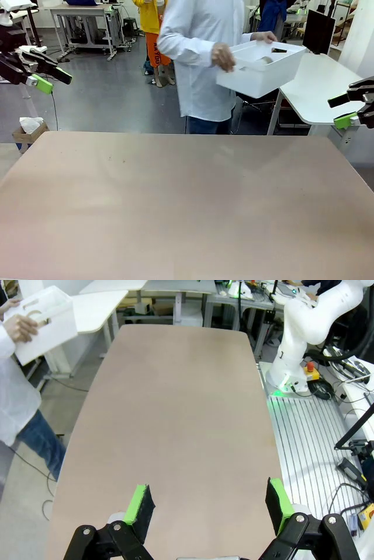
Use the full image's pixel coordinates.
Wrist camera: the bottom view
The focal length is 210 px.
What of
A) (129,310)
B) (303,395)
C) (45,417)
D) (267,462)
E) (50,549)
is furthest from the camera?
(129,310)

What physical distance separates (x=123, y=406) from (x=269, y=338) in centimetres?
235.6

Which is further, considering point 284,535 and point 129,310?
point 129,310

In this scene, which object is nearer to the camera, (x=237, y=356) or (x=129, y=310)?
(x=237, y=356)

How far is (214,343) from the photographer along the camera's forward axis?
864 mm

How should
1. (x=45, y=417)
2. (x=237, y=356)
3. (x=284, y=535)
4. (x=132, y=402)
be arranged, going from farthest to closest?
(x=45, y=417), (x=237, y=356), (x=132, y=402), (x=284, y=535)

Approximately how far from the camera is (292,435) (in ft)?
2.56

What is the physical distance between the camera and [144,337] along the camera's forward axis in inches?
34.19

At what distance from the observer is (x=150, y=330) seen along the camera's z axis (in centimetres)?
90.6

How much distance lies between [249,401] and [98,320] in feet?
2.92

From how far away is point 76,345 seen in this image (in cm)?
200.8

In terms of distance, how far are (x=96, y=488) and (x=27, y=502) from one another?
1.31m

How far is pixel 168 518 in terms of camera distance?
1.491ft

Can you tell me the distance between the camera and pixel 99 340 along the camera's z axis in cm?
239.8

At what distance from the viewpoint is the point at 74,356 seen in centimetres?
200.8

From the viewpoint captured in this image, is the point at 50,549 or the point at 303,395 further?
the point at 303,395

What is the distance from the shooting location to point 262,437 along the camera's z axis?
1.961 feet

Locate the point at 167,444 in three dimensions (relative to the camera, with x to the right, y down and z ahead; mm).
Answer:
(-52, 57, 568)

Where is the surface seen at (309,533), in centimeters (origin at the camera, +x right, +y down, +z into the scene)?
(5.8, 5.2, 8.0)

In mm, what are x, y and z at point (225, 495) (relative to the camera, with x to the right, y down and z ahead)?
(93, 175, 495)

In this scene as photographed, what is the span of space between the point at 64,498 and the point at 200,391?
1.707ft

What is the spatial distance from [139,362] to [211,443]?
1.385 feet

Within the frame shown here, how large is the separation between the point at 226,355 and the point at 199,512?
0.61 meters
